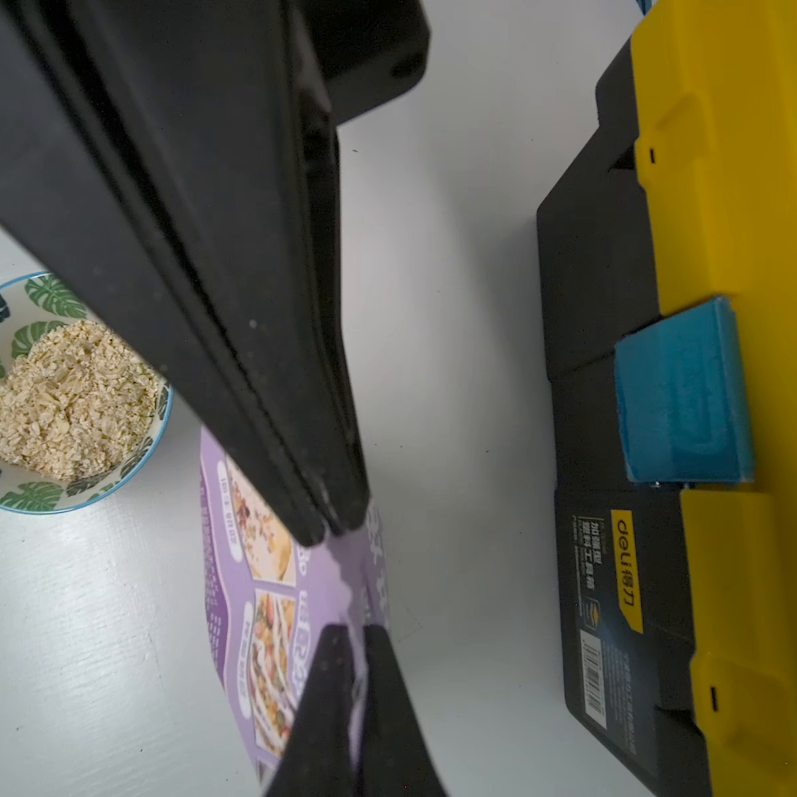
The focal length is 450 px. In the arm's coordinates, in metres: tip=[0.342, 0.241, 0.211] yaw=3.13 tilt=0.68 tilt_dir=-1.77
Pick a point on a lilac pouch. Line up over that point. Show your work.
Lilac pouch: pixel (279, 588)
Where the gripper would land: (305, 543)
Offset right in the picture ~ -0.016 m
Offset up in the picture ~ 0.006 m (measured parallel to the ground, though from here the point appears below the landing spot)
Picture right, in the arm's axes = (cos(yaw), sin(yaw)) = (cos(3.13), sin(3.13)) = (-1.000, 0.012)
Picture up, in the arm's axes = (-sin(yaw), cos(yaw)) = (-0.012, -1.000)
Move = offset right * picture right + offset up * picture up = -0.016 * (-1.000, 0.012) + 0.006 * (-0.012, -1.000) = (0.016, -0.006) m
Target = tip + move = (0.342, 0.241) + (0.016, -0.006) = (0.358, 0.235) m
Length of the move = sqrt(0.016**2 + (-0.006)**2) = 0.017 m
Already lined up (within 0.02 m)? 0.017 < 0.02, so yes
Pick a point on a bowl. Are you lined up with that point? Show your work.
Bowl: pixel (32, 305)
Where the gripper would land: (305, 543)
Offset right in the picture ~ -0.162 m
Offset up in the picture ~ 0.125 m
Picture right, in the arm's axes = (cos(yaw), sin(yaw)) = (cos(3.13), sin(3.13)) = (-1.000, 0.012)
Picture up, in the arm's axes = (-sin(yaw), cos(yaw)) = (-0.012, -1.000)
Move = offset right * picture right + offset up * picture up = -0.162 * (-1.000, 0.012) + 0.125 * (-0.012, -1.000) = (0.161, -0.127) m
Target = tip + move = (0.342, 0.241) + (0.161, -0.127) = (0.503, 0.114) m
Length of the move = sqrt(0.161**2 + (-0.127)**2) = 0.205 m
Lined up (within 0.02 m)? 0.205 >= 0.02, so no
